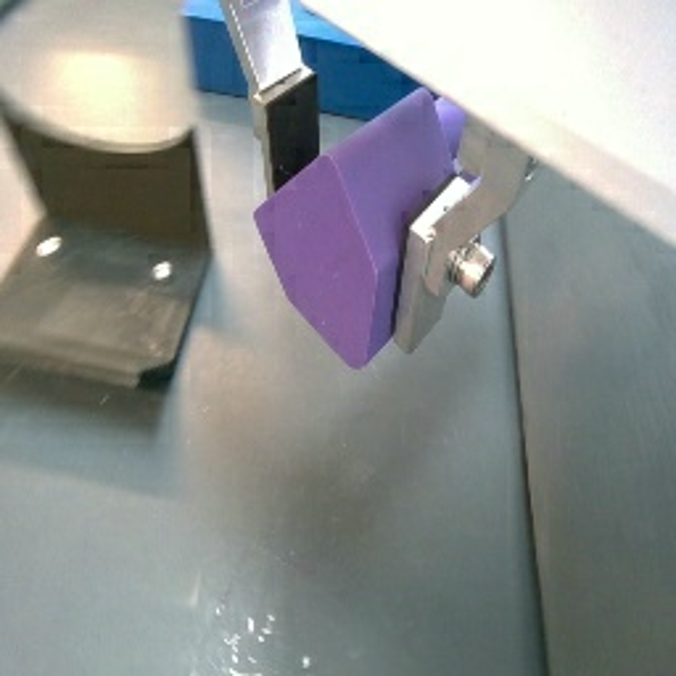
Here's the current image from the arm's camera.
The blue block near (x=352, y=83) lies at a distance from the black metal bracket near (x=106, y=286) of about 23.4 centimeters.
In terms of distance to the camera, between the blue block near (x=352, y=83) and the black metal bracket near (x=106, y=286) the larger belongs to the blue block.
